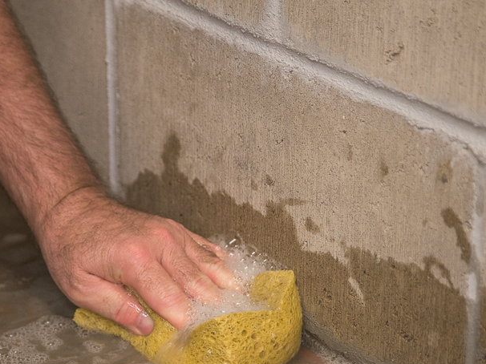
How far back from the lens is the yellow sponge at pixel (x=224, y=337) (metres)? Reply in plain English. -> In this image, the depth of the yellow sponge at pixel (x=224, y=337) is roughly 0.924 metres.
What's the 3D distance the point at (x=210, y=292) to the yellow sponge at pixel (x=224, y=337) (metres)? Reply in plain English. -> The distance from the point at (x=210, y=292) to the yellow sponge at pixel (x=224, y=337) is 0.050 metres.
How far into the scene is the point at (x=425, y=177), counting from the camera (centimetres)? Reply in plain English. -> The depth of the point at (x=425, y=177) is 86.3 centimetres.
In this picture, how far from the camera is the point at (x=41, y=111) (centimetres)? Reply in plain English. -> Relative to the camera, the point at (x=41, y=111) sits at a depth of 106.0 centimetres.
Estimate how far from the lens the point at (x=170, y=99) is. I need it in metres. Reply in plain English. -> The z-distance from the camera to the point at (x=170, y=99) is 1.036 metres.
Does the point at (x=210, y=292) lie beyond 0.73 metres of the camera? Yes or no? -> yes
